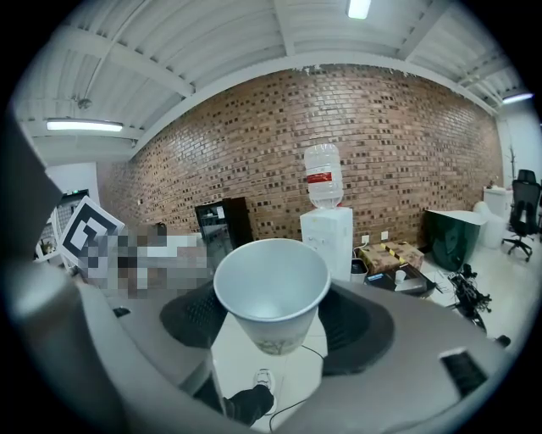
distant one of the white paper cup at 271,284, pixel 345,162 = Pixel 345,162.
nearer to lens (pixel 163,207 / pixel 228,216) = Pixel 228,216.
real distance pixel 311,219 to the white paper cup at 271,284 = 0.77 m.
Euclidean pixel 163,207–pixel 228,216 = 1.63 m.
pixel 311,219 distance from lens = 0.82 m.
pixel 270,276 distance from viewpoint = 0.10 m.
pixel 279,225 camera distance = 1.37 m.
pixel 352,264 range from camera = 1.12 m.
